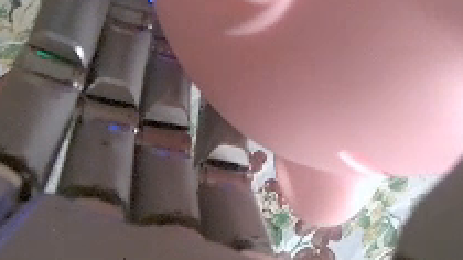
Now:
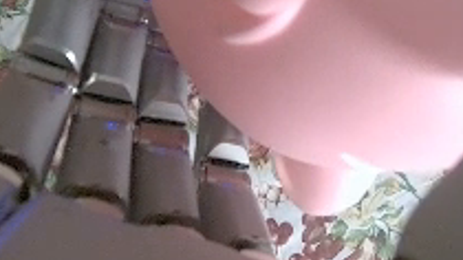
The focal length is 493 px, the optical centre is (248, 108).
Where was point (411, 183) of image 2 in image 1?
hidden
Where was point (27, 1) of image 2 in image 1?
out of view
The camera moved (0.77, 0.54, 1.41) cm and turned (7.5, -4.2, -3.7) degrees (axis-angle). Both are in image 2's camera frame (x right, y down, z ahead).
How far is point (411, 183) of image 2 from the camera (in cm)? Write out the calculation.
In image 1: hidden, so can't triangulate
Estimated depth: about 66.4 cm
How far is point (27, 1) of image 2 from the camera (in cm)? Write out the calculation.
In image 1: out of view, so can't triangulate
Estimated depth: about 57.9 cm
